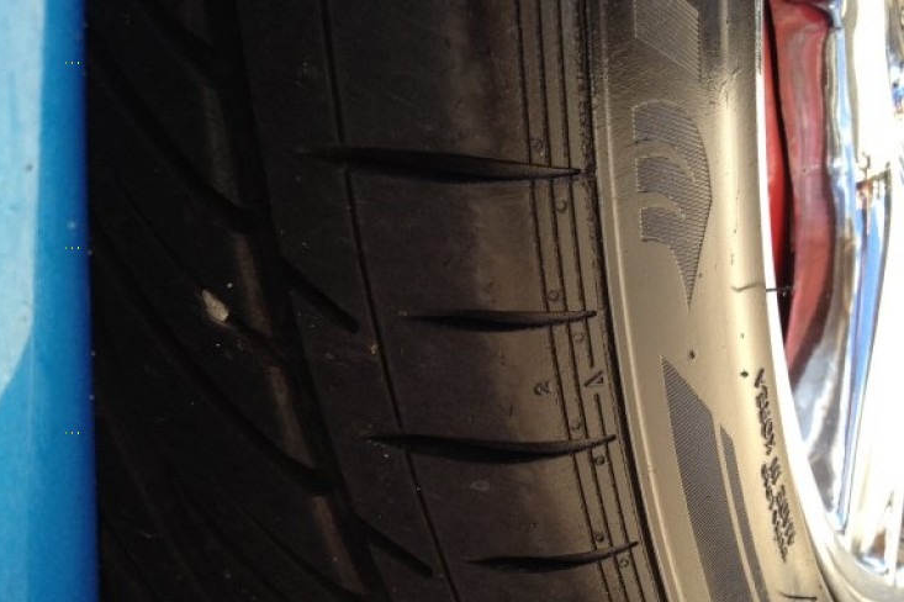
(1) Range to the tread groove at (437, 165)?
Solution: 56.7 cm
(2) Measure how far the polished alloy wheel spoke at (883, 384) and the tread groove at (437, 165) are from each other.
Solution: 28.3 cm
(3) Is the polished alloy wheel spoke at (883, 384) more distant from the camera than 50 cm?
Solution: yes
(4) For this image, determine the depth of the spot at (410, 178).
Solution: 56.8 cm
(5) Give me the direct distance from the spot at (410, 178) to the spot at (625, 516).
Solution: 11.0 cm
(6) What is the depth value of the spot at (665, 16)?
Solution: 58.0 cm
